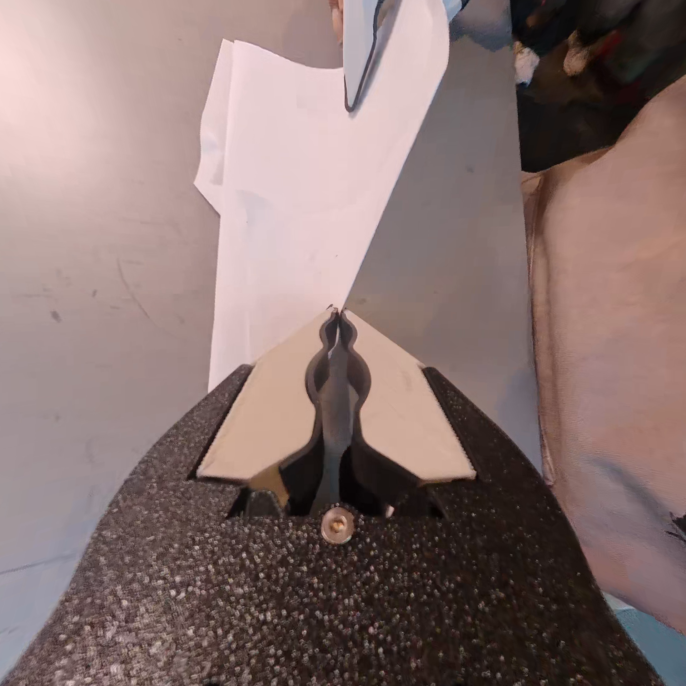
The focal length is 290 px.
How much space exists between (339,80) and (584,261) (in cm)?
19.7

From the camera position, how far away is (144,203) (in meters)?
0.14

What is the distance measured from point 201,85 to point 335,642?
235 mm

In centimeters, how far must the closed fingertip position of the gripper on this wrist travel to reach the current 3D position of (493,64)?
27.3

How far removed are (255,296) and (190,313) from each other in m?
0.03

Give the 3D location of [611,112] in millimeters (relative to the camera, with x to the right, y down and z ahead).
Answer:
(1155, -993, 1240)

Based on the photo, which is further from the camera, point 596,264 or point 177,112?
point 596,264

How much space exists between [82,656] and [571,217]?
27.6 centimetres

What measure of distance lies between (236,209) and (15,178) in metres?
0.09

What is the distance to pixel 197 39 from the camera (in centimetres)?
16.6

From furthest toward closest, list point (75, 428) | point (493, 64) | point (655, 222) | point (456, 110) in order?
point (493, 64) > point (456, 110) > point (655, 222) > point (75, 428)

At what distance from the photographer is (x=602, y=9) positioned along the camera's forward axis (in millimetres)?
932

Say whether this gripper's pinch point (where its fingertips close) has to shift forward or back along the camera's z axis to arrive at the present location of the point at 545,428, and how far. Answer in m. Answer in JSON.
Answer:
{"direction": "forward", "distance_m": 0.032}

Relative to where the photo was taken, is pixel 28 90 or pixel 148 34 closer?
pixel 28 90

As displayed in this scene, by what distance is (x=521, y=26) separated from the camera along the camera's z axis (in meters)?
0.83

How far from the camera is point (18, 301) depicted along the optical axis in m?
0.12

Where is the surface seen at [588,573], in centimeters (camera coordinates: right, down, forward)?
(4.2, 4.0, 5.0)

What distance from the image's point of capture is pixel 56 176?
0.13m

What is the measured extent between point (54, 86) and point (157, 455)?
7.50 inches

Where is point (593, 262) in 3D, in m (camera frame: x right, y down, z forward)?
(0.154, -0.049, 0.177)

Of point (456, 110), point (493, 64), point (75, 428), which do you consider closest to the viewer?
point (75, 428)

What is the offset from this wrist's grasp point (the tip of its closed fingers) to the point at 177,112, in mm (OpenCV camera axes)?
(-89, -109, 2)

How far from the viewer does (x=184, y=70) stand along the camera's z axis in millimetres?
160

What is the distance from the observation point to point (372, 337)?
0.368 feet

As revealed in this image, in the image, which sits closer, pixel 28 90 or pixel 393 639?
pixel 393 639

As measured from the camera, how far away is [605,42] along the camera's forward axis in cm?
117.1

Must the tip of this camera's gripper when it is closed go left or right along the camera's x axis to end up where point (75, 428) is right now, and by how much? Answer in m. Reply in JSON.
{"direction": "left", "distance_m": 0.107}
